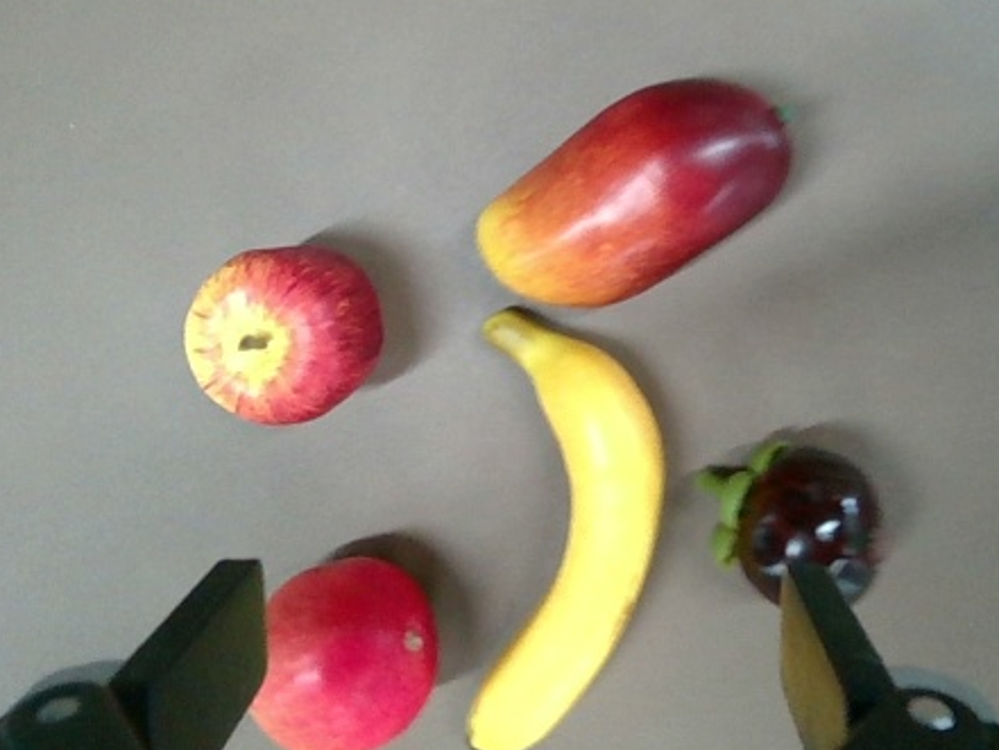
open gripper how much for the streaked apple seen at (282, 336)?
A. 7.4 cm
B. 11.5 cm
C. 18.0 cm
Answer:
A
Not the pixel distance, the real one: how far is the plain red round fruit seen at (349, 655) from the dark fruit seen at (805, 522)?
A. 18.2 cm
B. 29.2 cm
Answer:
A
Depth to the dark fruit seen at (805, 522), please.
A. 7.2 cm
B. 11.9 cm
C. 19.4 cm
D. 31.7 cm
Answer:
D
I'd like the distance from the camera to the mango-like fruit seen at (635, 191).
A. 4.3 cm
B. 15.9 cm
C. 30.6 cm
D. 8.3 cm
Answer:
C
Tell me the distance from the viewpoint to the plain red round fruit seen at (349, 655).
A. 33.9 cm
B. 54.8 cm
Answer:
A
